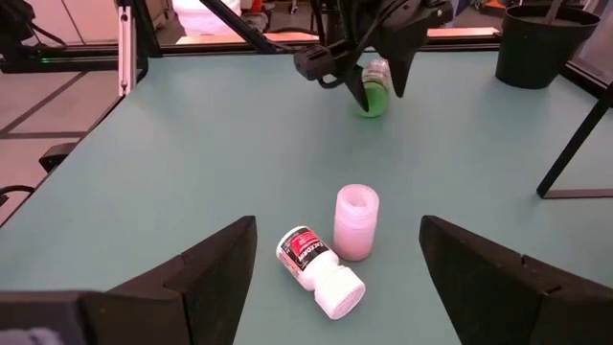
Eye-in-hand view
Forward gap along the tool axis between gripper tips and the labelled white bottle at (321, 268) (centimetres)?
Approximately 8.5 cm.
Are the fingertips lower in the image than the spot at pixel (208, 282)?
Nope.
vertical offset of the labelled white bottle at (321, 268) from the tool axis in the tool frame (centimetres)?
8.3 cm down.
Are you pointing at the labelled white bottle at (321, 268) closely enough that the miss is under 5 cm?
nope
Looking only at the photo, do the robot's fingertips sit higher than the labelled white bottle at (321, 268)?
Yep.
